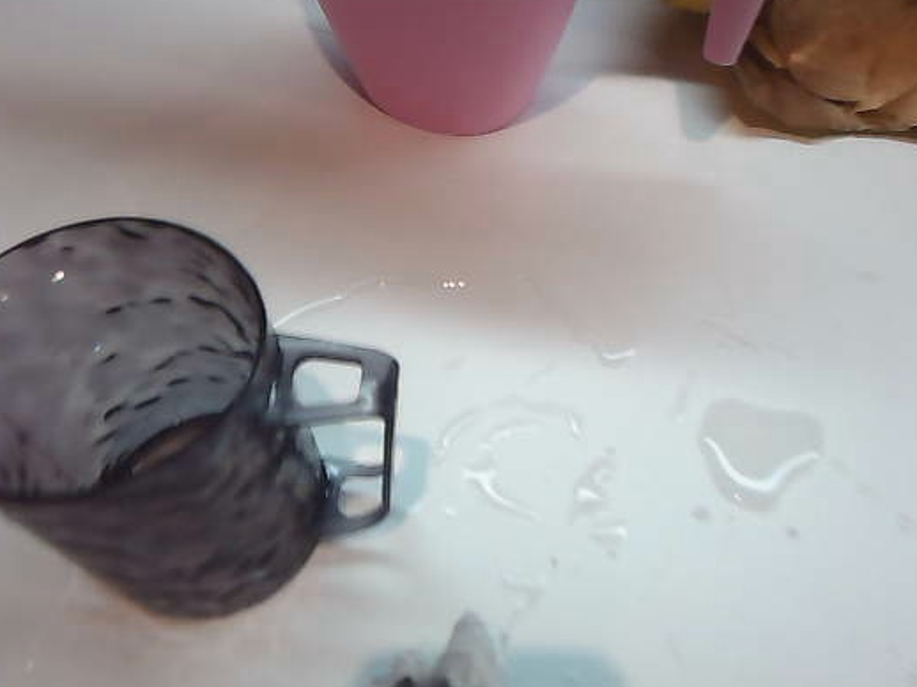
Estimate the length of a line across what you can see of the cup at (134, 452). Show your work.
Physical size ≈ 7.8 cm
Opposite edges: (68, 554), (251, 276)
Size in the image = √((251 − 68)² + (554 − 276)²) = 333 px
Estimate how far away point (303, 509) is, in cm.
23.1
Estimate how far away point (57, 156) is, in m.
0.344
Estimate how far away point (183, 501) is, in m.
0.181
